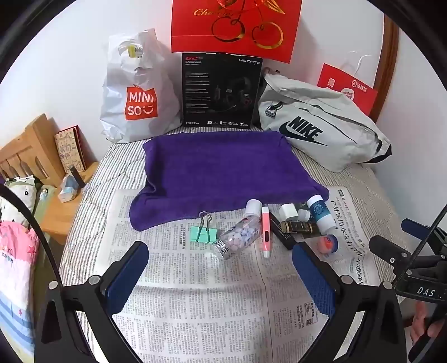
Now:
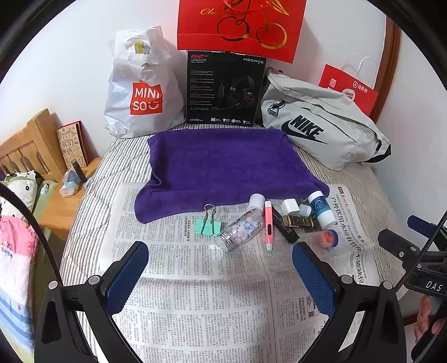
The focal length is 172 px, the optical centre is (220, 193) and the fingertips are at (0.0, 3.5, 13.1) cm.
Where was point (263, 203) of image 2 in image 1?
[260, 209]
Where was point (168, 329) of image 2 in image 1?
[164, 337]
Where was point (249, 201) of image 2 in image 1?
[246, 207]
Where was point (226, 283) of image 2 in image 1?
[222, 292]
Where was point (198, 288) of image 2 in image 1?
[194, 297]
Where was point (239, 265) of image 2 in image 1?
[236, 273]
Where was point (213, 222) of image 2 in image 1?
[208, 229]
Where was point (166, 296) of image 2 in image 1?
[162, 305]
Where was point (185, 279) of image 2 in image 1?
[181, 288]
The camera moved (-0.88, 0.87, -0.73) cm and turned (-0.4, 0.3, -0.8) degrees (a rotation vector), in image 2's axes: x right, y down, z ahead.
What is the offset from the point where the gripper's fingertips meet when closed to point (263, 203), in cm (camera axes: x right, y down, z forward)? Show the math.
In image 1: (260, 209)
Lens distortion: small
Without the rotation = (260, 209) rotated by (0.4, -0.3, 0.8) degrees = (259, 208)
Shift in y = 208 − 203 = 5 px, too small to triangulate
Depth ≈ 29.7 cm
Right of the camera = (x − centre x) × depth ÷ focal length = (263 − 220) × 29.7 ÷ 172 = 7.4 cm
Down from the camera = (y − centre y) × depth ÷ focal length = (203 − 193) × 29.7 ÷ 172 = 1.7 cm
From the fingertips = (right, down, depth) − fingertips = (7.4, 1.7, 29.7) − (0.0, 3.5, 13.1) = (7.4, -1.8, 16.6) cm
Between the fingers? no
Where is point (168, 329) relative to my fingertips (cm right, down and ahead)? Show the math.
In image 1: (164, 337)
Lens distortion: too large to triangulate
Depth ≈ 17.0 cm
Right of the camera ≈ -7.0 cm
Down from the camera ≈ 18.3 cm
From the fingertips = (right, down, depth) − fingertips = (-7.0, 18.3, 17.0) − (0.0, 3.5, 13.1) = (-7.0, 14.8, 3.9) cm
Between the fingers? no
